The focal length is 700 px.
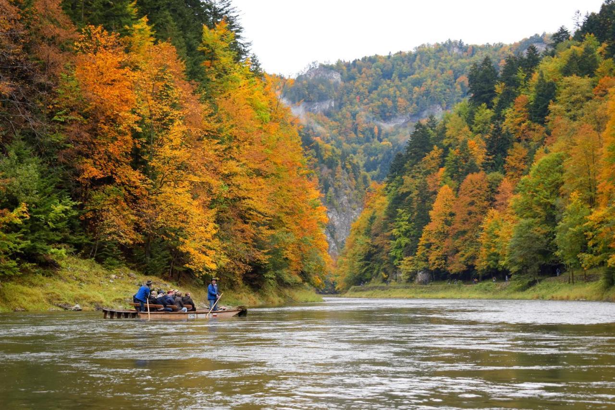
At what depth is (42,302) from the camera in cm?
3391

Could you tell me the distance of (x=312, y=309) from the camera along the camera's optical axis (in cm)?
5059

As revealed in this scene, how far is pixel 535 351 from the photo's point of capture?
18078 mm

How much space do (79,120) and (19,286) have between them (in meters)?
12.1

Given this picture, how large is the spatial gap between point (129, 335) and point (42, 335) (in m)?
2.72

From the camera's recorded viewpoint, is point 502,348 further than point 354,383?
Yes

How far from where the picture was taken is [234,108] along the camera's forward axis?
60.8 m

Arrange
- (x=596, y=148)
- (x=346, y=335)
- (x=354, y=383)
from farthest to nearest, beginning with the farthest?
(x=596, y=148) → (x=346, y=335) → (x=354, y=383)

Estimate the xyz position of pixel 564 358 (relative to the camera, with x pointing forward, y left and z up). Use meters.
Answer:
(16.30, -5.98, -3.57)

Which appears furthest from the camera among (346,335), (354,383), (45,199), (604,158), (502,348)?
(604,158)

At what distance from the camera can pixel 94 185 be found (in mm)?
44656

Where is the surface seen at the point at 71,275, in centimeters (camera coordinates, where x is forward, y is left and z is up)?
(3741, 1258, -377)

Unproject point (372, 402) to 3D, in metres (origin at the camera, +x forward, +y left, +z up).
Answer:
(10.83, -1.01, -3.05)

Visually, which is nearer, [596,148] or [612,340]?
[612,340]

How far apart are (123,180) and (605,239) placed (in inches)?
1557

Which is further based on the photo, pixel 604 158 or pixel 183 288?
pixel 604 158

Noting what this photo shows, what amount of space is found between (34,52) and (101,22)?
37.6ft

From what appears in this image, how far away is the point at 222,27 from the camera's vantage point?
72.8 m

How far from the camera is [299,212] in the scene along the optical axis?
71000 mm

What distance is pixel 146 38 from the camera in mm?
55219

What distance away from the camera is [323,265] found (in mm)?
76750

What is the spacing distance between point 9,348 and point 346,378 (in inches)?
376

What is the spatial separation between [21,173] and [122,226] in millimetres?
9836
